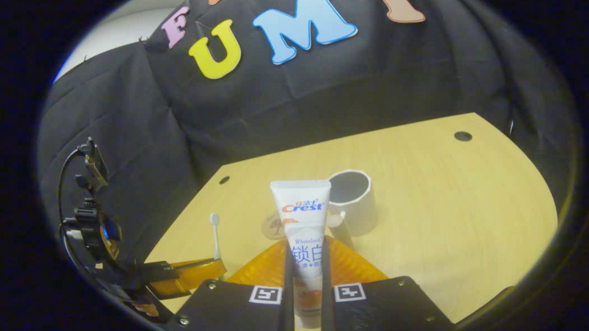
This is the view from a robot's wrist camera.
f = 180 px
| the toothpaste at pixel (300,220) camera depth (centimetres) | 12 |
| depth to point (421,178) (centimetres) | 30 |
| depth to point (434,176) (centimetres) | 29 |
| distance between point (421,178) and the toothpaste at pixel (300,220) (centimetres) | 31 |
